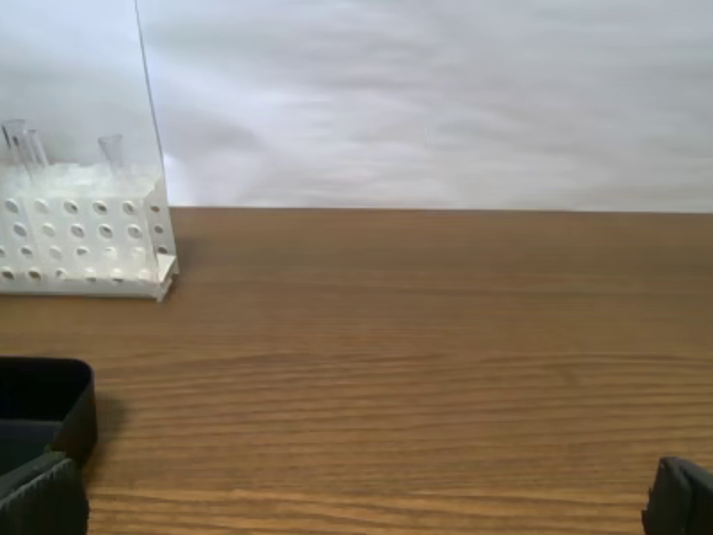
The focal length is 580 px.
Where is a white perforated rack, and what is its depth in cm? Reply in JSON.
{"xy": [64, 233], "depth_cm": 43.9}
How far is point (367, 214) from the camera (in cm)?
61.2
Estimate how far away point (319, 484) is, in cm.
31.2
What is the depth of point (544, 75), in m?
0.555
